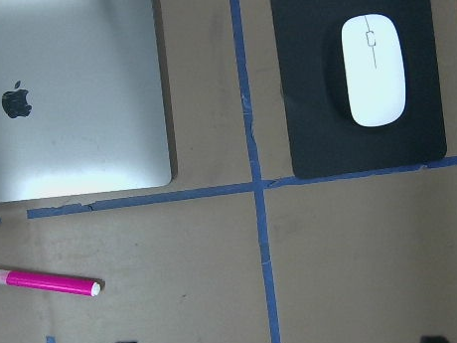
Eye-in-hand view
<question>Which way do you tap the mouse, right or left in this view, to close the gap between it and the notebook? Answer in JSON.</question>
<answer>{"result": "left"}</answer>
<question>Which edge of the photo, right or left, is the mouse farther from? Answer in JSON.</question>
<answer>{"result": "left"}</answer>
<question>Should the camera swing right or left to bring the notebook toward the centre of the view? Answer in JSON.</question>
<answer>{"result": "left"}</answer>
